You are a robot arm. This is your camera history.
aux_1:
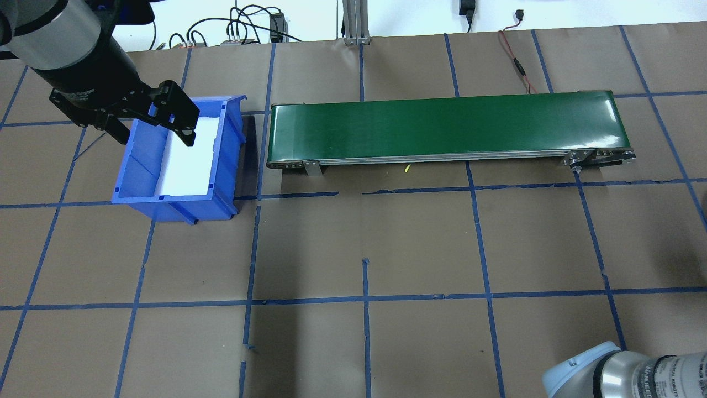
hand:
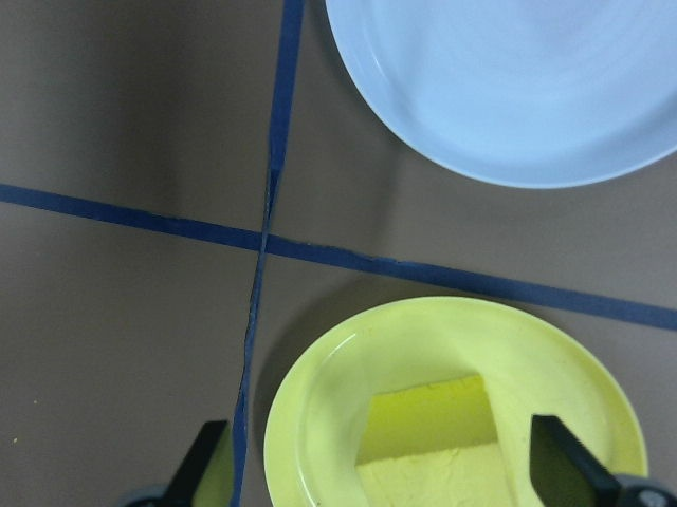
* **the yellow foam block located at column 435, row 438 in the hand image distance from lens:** 21 centimetres
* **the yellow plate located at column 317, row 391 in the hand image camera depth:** 26 centimetres
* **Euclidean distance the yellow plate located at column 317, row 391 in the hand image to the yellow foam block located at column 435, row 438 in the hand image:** 7 centimetres
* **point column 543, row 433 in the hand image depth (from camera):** 14 centimetres
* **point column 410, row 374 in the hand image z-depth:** 25 centimetres
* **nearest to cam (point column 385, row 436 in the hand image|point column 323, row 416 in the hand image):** point column 385, row 436 in the hand image
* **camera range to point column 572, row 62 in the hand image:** 21 centimetres
